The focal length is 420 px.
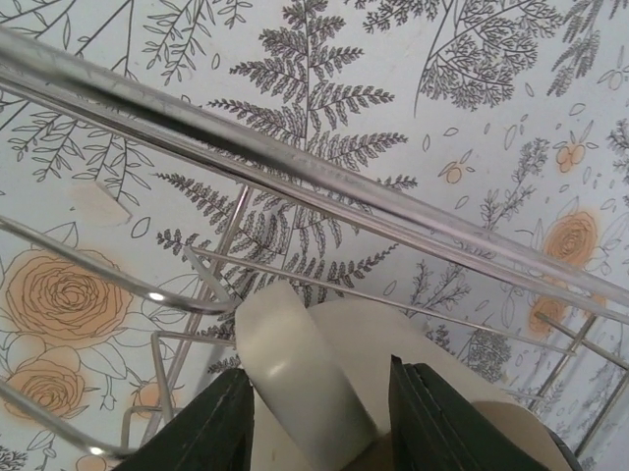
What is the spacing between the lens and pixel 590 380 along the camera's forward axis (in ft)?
0.918

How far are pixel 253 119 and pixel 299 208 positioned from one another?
3.8cm

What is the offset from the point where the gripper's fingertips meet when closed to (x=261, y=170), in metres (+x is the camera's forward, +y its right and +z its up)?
(0.062, -0.023, 0.059)

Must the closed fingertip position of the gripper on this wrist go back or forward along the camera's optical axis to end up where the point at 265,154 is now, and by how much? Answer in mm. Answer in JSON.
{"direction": "forward", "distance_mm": 58}

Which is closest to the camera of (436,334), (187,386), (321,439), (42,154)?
(321,439)

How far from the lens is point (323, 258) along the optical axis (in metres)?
0.178

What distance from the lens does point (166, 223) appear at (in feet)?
0.499

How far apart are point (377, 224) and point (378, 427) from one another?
0.341ft

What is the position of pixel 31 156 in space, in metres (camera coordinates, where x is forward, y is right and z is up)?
(0.132, -0.088, 0.025)

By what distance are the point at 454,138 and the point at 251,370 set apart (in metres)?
0.135

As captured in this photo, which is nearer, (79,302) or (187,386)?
(79,302)

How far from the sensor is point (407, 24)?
15.5 centimetres

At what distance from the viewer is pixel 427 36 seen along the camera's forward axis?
0.159m

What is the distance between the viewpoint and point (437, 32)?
0.524 feet

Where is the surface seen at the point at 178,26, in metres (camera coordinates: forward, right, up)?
(0.132, -0.042, 0.065)

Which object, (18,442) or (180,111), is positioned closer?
(180,111)

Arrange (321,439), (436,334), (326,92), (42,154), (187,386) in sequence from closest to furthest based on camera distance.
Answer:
1. (321,439)
2. (42,154)
3. (326,92)
4. (187,386)
5. (436,334)

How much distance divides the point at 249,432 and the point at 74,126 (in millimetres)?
106

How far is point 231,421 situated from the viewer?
0.250 ft

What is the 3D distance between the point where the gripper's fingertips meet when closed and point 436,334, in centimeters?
13.6

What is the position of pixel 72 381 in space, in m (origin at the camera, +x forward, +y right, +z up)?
(0.162, -0.093, -0.056)

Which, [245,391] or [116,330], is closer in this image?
[245,391]

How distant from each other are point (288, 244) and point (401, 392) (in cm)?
9.6

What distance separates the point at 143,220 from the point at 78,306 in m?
0.040

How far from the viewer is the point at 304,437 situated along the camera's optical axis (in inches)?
3.35

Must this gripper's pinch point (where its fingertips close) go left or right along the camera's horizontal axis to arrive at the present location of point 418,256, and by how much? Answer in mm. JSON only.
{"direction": "right", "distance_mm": 44}

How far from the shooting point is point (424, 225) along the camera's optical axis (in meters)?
0.189
